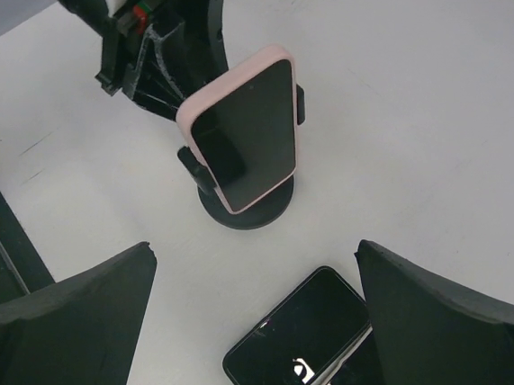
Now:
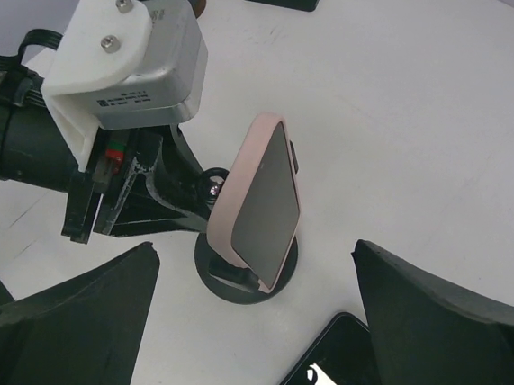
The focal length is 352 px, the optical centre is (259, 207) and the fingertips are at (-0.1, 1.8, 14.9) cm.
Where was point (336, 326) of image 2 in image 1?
[317, 277]
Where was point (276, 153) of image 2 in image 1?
[275, 86]
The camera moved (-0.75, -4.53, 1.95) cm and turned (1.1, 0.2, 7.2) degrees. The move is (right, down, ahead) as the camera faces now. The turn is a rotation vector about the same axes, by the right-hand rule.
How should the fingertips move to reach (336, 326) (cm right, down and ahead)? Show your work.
In image 1: (317, 277)
Lens distortion: small
Corrected for the turn = (317, 277) rotated by (-1.1, -0.2, -7.2) degrees = (325, 276)
Disparity in y = 276 - 326 = -50 px
Pixels from centre = 276 - 207 = 69 px
Depth = (focal length * move down - pixels from centre * move ahead) / disparity = (352 * (-4.53) - 69 * 1.95) / (-50) = (-1594.56 - 134.55) / (-50) = -1729.11 / (-50) = 34.6 cm
Right of the camera = (x - centre x) * depth / focal length = (336 - 259) * 34.6 / 352 = 7.6 cm
Down from the camera = (y - centre y) * depth / focal length = (326 - 207) * 34.6 / 352 = 11.7 cm
Offset = (right, down, depth) - fingertips = (7.6, 11.7, 34.6) - (-0.1, 1.8, 14.9) = (7.7, 9.9, 19.7) cm
Between the fingers? no
